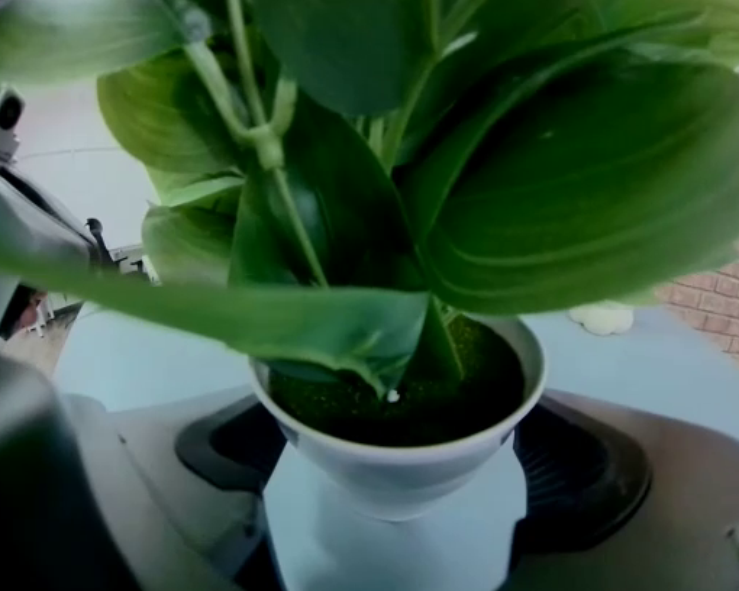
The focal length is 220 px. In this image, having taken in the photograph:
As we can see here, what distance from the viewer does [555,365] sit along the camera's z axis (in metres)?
0.15

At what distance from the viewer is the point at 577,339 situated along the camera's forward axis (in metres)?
0.18

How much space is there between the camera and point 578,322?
218mm

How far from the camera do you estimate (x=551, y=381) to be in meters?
0.14
